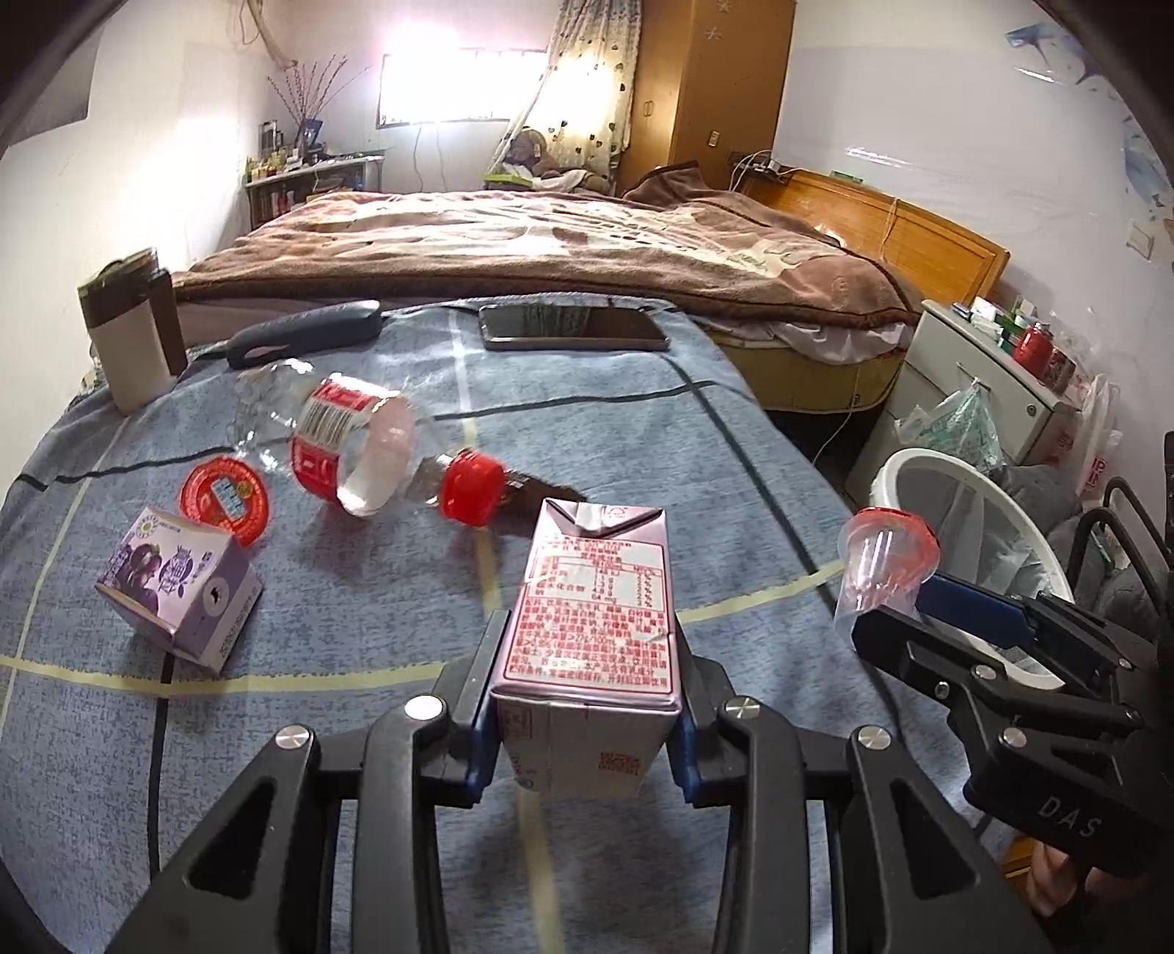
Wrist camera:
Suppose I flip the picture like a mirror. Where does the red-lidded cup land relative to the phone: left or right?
Right
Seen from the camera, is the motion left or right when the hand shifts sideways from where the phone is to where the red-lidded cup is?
Left
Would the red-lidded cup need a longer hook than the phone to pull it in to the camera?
No
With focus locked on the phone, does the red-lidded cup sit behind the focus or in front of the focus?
In front of the focus
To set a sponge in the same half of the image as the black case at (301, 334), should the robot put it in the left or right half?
Left
